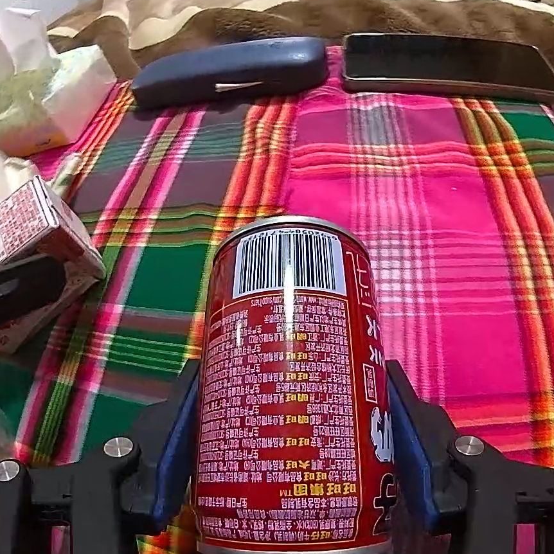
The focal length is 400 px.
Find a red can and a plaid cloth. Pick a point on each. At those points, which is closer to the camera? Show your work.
Red can: pixel (292, 393), depth ≈ 8.1 cm
Plaid cloth: pixel (459, 232), depth ≈ 15.6 cm
Depths: 8.1 < 15.6
Closer to the camera: red can
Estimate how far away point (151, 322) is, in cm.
15.9
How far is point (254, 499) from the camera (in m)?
0.071
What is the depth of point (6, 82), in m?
0.248
